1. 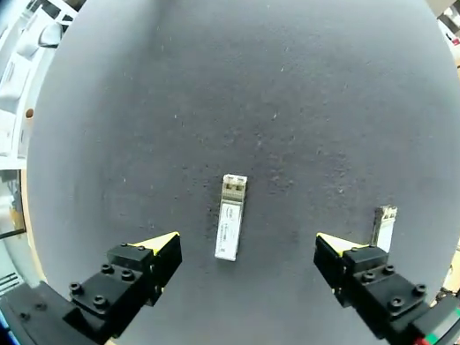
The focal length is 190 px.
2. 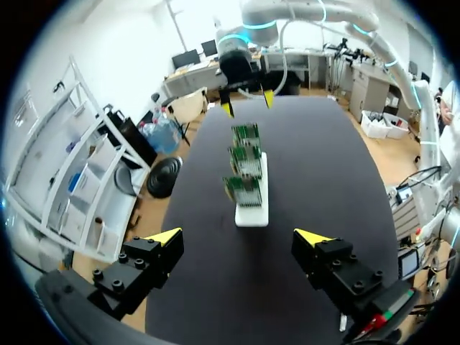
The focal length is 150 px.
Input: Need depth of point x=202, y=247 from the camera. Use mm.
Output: 338
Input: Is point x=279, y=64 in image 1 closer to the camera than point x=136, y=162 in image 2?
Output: yes
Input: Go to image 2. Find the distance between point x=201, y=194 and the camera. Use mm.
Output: 435
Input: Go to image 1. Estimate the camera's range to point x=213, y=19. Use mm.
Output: 120
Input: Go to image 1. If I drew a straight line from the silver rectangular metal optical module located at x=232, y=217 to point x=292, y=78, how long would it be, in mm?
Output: 101
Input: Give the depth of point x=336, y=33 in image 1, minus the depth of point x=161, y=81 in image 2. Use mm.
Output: -2107
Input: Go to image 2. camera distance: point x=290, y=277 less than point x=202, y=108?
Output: yes
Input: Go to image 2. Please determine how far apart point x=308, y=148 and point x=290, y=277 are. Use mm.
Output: 379
